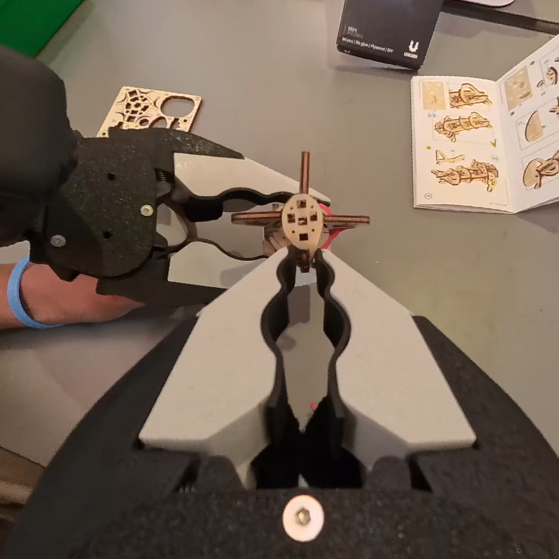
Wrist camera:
1. Quick check: how far is the cut-out wooden sheet at (152, 111) from the surface at (400, 246)? (Unit: centimetres)
approximately 29.2 centimeters
2. Quick check: how far is the open instruction booklet at (524, 129) from the surface at (211, 546)? (Unit: centimetres)
approximately 39.4 centimeters
3. Quick check: how far is the surface at (134, 37) from the surface at (180, 179)? (Unit: centimetres)
approximately 34.0 centimeters
4. Quick check: how far is the surface at (164, 557) from the surface at (192, 404)? (Unit: centimetres)
approximately 2.8 centimeters
5. So how far away from us is the cut-out wooden sheet at (152, 111) in this picture? (Unit: centimetres)
approximately 37.1 centimeters
6. Report the depth value at the open instruction booklet at (524, 129). (Unit: centimetres)
approximately 30.1 centimeters
7. Okay, the surface at (134, 37) versus the surface at (164, 557): which one's closer to the camera?
the surface at (164, 557)
8. Report the depth value at the surface at (180, 179). (Unit: centimetres)
approximately 19.6 centimeters
